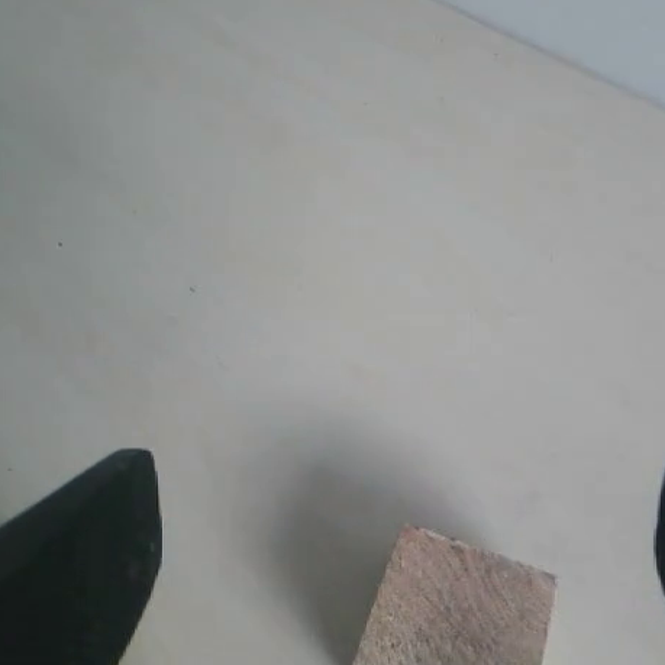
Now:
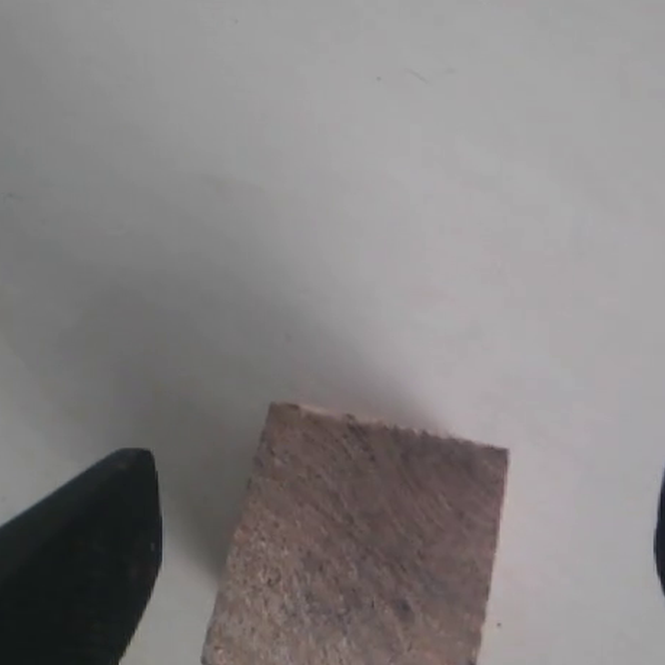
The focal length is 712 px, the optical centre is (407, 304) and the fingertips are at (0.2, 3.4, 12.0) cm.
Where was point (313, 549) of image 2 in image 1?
[423, 626]
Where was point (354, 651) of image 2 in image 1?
out of view
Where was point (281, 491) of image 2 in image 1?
[404, 584]
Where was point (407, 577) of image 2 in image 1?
[484, 655]
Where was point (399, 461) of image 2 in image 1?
[483, 574]
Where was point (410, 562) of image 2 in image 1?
[487, 645]
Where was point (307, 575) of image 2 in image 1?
[418, 644]
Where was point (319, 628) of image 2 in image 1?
out of view
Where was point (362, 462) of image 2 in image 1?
[459, 572]
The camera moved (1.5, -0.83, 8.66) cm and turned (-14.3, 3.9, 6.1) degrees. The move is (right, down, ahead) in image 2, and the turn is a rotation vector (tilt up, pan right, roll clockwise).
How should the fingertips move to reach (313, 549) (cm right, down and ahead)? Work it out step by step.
In image 1: (423, 626)
Lens distortion: small
With the camera's turn undone = (423, 626) rotated by (14.3, -3.9, -6.1) degrees = (398, 429)
Disparity in y = 429 - 549 = -120 px
Pixels from centre = 429 - 304 = 125 px
Depth = (focal length * move down - pixels from centre * move ahead) / disparity = (712 * (-0.83) - 125 * 8.66) / (-120) = (-590.96 - 1082.5) / (-120) = -1673.46 / (-120) = 13.9 cm
Right of the camera = (x - centre x) * depth / focal length = (313 - 407) * 13.9 / 712 = -1.8 cm
Down from the camera = (y - centre y) * depth / focal length = (549 - 304) * 13.9 / 712 = 4.8 cm
From the fingertips = (right, down, depth) - fingertips = (-1.8, 4.8, 13.9) - (0.2, 3.4, 12.0) = (-2.0, 1.4, 1.9) cm
Between the fingers? no
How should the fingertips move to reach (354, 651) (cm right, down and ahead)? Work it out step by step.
In image 1: out of view, so can't triangulate
Estimated depth ~ 13.4 cm
Right of the camera = (x - centre x) * depth / focal length = (354 - 407) * 13.4 / 712 = -1.0 cm
Down from the camera = (y - centre y) * depth / focal length = (651 - 304) * 13.4 / 712 = 6.5 cm
From the fingertips = (right, down, depth) - fingertips = (-1.0, 6.5, 13.4) - (0.2, 3.4, 12.0) = (-1.2, 3.1, 1.4) cm
Between the fingers? no
